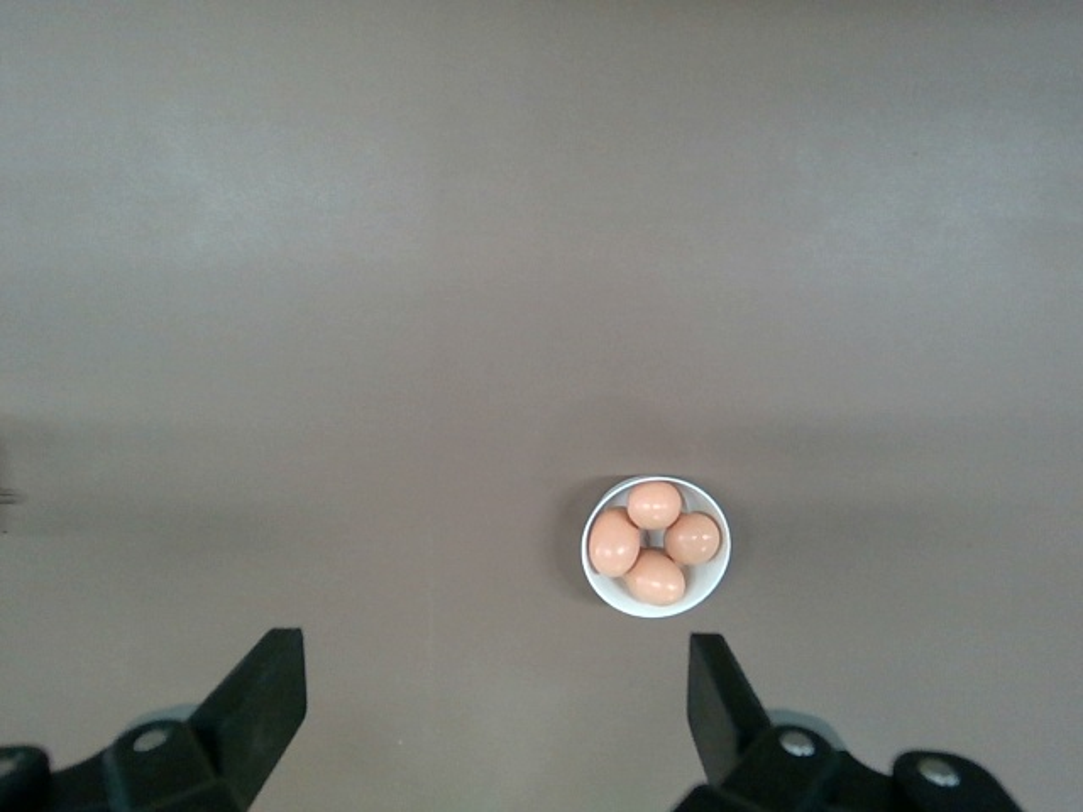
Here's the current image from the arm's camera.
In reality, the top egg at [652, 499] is 4 cm wide.
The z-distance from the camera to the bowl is 54 cm.
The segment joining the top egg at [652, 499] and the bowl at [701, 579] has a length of 9 cm.
